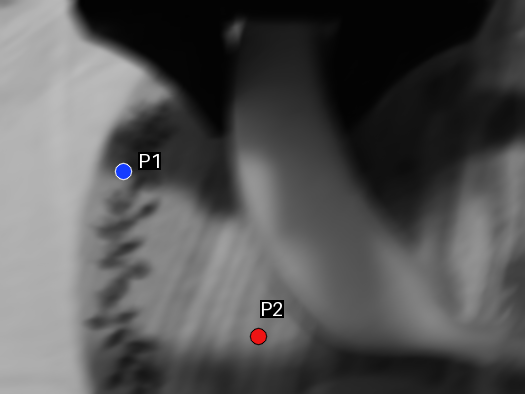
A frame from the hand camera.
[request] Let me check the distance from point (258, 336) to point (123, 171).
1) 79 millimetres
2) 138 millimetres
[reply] 1) 79 millimetres
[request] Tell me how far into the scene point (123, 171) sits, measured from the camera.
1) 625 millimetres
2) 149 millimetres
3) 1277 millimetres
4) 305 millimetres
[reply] 2) 149 millimetres
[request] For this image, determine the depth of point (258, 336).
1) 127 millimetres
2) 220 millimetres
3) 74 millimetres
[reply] 1) 127 millimetres
